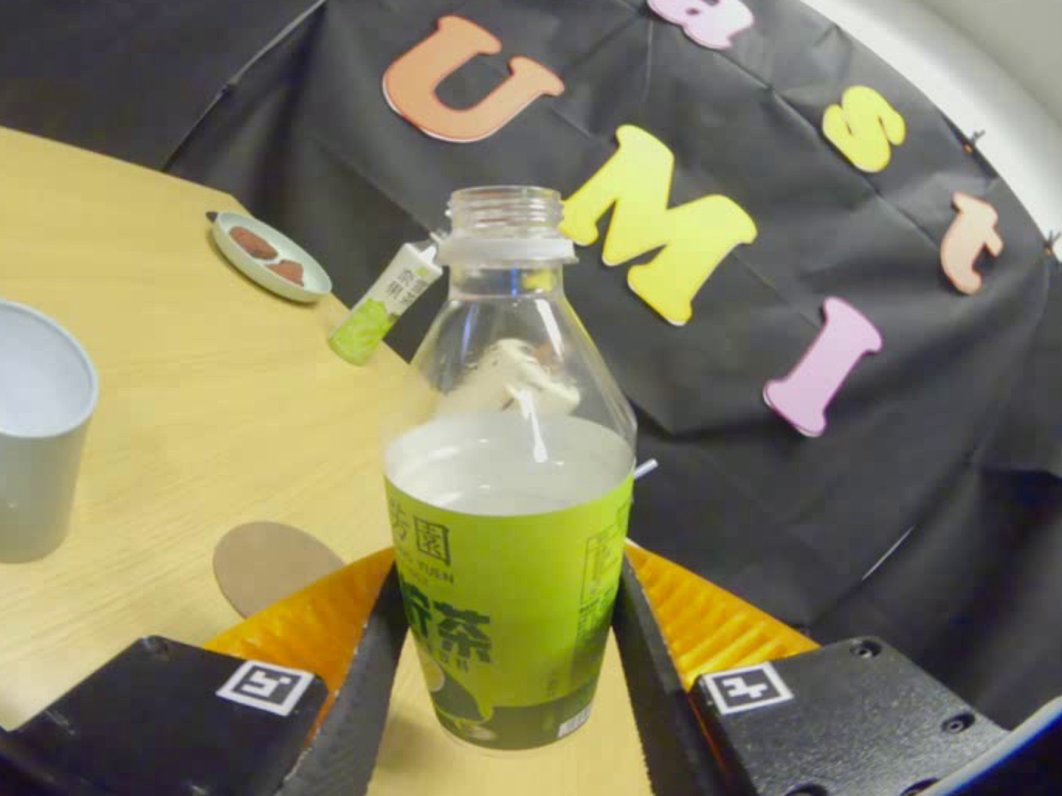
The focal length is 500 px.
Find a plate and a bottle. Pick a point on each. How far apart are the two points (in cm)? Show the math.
Plate: at (312, 289), depth ≈ 66.7 cm
Bottle: at (512, 418), depth ≈ 10.4 cm
Difference across the image ≈ 31.1 cm
Depth difference = 66.7 - 10.4 = 56.3 cm
Straight-line distance = sqrt(difference across the image^2 + depth difference^2) = sqrt(31.1^2 + 56.3^2) = 64.3 cm
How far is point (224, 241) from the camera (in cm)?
59.8
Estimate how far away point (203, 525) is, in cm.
22.8
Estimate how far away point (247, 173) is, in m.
0.826
